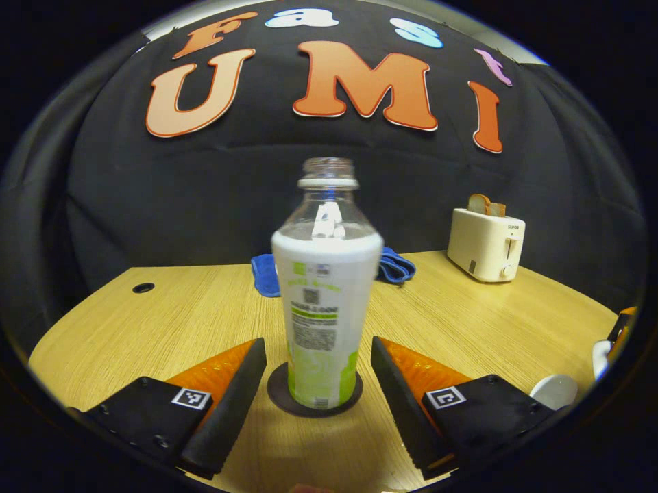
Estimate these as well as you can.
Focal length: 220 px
The distance from the camera to the cream toaster at (484,244) exceeds that to the wooden table at (166,322) by 15.9 centimetres.
In camera coordinates, the point at (486,270) has a depth of 39.5 centimetres.
Checking the dark round coaster at (282,400) against the folded blue cloth at (395,266), the one with less depth is the dark round coaster.
For the point at (149,231) versus the point at (286,256), the deeper object is the point at (149,231).
The estimated depth of the point at (449,377) from the camera is 8.3 centimetres.
As for the point at (221,188) and the point at (284,405), the farther away is the point at (221,188).
The estimated depth of the point at (471,166) from the camera is 49.3 centimetres.
